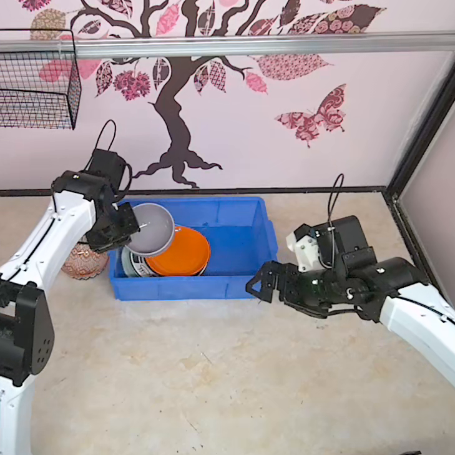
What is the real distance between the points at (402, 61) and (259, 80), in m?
0.319
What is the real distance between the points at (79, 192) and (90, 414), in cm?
45.1
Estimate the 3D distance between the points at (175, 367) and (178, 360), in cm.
1.6
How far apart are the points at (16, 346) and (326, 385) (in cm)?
63.4
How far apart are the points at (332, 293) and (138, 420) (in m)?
0.440
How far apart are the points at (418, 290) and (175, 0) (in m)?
0.690
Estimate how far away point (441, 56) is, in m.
1.003
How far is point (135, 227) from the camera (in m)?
0.845
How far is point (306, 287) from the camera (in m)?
0.715
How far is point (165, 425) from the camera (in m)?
0.856
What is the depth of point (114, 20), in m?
0.914
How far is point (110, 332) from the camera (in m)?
0.970
